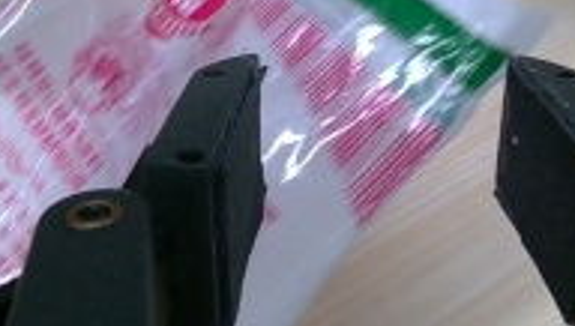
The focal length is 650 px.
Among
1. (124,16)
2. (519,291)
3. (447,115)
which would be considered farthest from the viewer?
(519,291)

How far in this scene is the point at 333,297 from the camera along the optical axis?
0.19 metres

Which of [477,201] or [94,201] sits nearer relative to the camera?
[94,201]

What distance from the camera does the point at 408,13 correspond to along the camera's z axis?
0.15m

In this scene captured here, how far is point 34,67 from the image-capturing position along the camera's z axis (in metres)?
0.15

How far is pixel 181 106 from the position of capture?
9.2 centimetres

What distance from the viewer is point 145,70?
0.541 ft

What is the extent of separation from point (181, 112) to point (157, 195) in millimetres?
16

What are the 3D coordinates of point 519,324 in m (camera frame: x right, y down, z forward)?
(0.069, 0.048, 0.192)

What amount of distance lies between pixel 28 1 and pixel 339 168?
8.0 centimetres

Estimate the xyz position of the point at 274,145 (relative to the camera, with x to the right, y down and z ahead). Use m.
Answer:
(-0.003, -0.004, 0.147)

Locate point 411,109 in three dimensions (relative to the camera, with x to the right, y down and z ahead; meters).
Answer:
(0.027, -0.012, 0.140)

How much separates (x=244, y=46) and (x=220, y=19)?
0.036ft

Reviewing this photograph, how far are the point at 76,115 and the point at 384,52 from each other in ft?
0.25

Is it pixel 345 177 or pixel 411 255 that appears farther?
pixel 411 255

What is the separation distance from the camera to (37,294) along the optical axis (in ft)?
0.21

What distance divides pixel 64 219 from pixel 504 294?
155 mm

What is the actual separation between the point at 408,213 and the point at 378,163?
0.07 metres

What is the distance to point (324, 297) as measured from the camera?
193 millimetres

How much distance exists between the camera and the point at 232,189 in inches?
3.28

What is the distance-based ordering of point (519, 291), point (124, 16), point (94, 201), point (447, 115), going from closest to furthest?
point (94, 201) → point (447, 115) → point (124, 16) → point (519, 291)

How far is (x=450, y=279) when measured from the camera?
7.75 inches

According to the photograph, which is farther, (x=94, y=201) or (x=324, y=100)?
(x=324, y=100)
